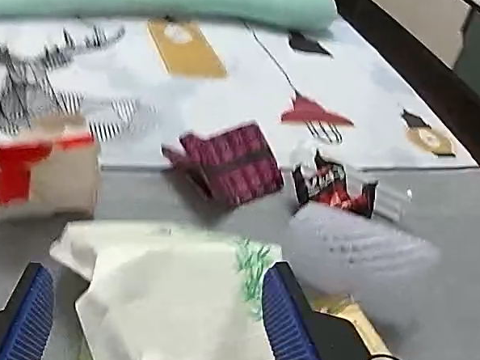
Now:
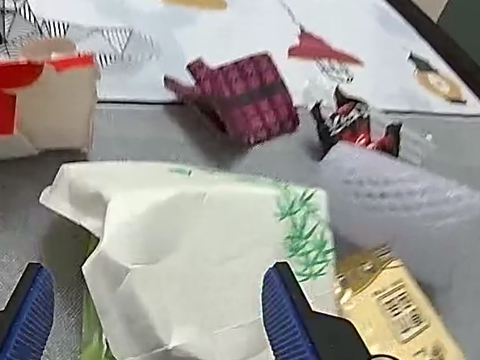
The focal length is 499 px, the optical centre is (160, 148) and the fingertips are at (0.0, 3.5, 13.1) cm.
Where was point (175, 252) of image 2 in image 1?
[149, 294]
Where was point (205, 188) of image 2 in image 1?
[175, 247]
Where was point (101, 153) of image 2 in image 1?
[104, 213]
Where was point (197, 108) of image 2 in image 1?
[188, 175]
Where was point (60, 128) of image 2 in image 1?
[68, 193]
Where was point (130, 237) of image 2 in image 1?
[113, 282]
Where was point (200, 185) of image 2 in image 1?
[173, 244]
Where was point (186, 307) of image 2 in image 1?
[157, 335]
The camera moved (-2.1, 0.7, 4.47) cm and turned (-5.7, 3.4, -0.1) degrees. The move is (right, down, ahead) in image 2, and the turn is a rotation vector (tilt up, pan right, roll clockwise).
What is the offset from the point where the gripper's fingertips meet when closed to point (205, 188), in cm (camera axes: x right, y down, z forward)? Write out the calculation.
In image 1: (175, 247)
Lens distortion: small
Corrected for the turn = (175, 247) rotated by (5.7, -3.4, 0.1) degrees = (145, 196)
Disparity in x = 145 - 205 = -60 px
Pixels from centre = 145 - 160 = -15 px
Depth = (focal length * move right - pixels from centre * move ahead) / disparity = (499 * (-2.1) - (-15) * 4.47) / (-60) = (-1047.9 - (-67.05)) / (-60) = -980.85 / (-60) = 16.3 cm
Right of the camera = (x - centre x) * depth / focal length = (205 - 160) * 16.3 / 499 = 1.5 cm
Down from the camera = (y - centre y) * depth / focal length = (188 - 148) * 16.3 / 499 = 1.3 cm
From the fingertips = (right, down, depth) - fingertips = (1.5, 1.3, 16.3) - (0.0, 3.5, 13.1) = (1.5, -2.2, 3.2) cm
Between the fingers? no
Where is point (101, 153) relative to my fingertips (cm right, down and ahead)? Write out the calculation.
In image 1: (104, 213)
Lens distortion: small
Corrected for the turn = (104, 213) rotated by (5.7, -3.4, 0.1) degrees = (74, 163)
Disparity in x = 74 - 101 = -27 px
Pixels from centre = 74 - 160 = -86 px
Depth = (focal length * move right - pixels from centre * move ahead) / disparity = (499 * (-2.1) - (-86) * 4.47) / (-27) = (-1047.9 - (-384.42)) / (-27) = -663.48 / (-27) = 24.6 cm
Right of the camera = (x - centre x) * depth / focal length = (101 - 160) * 24.6 / 499 = -2.9 cm
Down from the camera = (y - centre y) * depth / focal length = (153 - 148) * 24.6 / 499 = 0.2 cm
From the fingertips = (right, down, depth) - fingertips = (-2.9, 0.2, 24.6) - (0.0, 3.5, 13.1) = (-2.9, -3.3, 11.5) cm
Between the fingers? no
